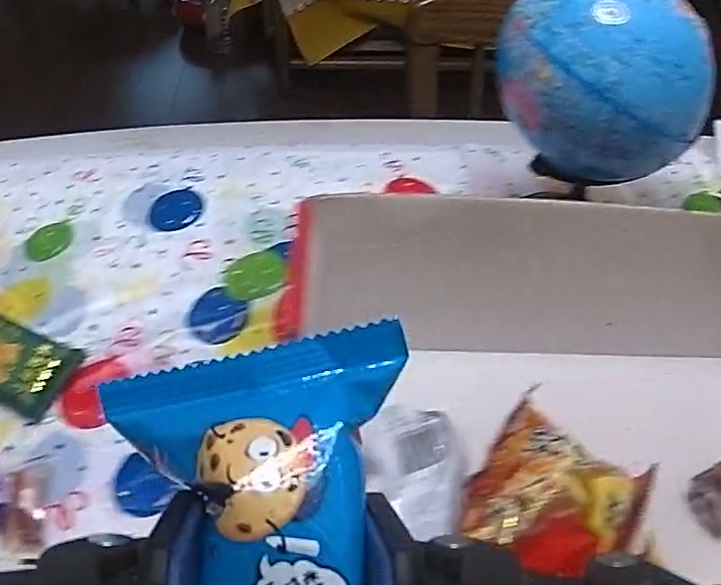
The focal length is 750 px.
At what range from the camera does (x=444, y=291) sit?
1.382 feet

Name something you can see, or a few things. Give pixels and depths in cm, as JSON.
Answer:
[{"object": "silver packet", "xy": [418, 451], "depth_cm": 36.2}, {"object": "blue globe", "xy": [604, 70], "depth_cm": 38.6}, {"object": "small purple sweet", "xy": [2, 501], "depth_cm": 34.8}, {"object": "blue cookie packet", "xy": [275, 521], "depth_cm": 12.1}, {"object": "orange packet", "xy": [548, 483], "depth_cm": 30.5}]

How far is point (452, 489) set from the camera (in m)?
0.341

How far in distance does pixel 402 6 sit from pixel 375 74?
27.9cm

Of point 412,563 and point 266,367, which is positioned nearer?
point 412,563

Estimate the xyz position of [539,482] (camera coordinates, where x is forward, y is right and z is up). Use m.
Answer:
(0.306, 0.077, -0.080)

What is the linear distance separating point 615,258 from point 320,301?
0.169m

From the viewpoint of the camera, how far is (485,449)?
0.400 m

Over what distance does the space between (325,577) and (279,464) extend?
0.069 ft

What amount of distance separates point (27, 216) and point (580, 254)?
408 millimetres

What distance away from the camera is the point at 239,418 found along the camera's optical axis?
5.31 inches

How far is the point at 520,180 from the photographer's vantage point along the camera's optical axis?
1.943ft

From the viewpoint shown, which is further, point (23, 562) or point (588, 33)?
point (588, 33)

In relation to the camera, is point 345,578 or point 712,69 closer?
point 345,578

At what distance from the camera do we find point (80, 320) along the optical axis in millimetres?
465

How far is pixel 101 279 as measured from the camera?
494 mm

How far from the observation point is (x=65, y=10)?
2768 mm

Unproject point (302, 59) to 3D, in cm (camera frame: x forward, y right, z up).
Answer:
(206.4, -15.7, 66.4)
